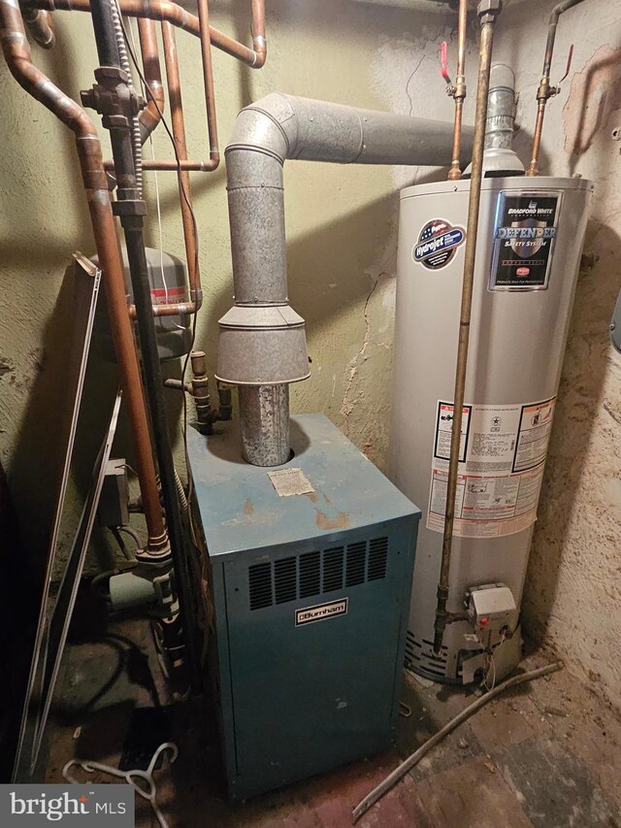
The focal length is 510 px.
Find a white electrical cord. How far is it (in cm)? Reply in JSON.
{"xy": [130, 777], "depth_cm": 121.5}
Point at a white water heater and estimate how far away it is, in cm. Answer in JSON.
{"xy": [491, 397], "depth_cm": 121.6}
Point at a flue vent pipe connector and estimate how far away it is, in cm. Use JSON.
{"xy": [263, 229], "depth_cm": 111.4}
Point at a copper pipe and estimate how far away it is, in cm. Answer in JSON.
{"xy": [182, 156], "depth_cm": 132.0}
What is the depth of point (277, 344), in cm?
112.2
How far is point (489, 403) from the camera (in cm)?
122.1
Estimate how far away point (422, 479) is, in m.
1.364
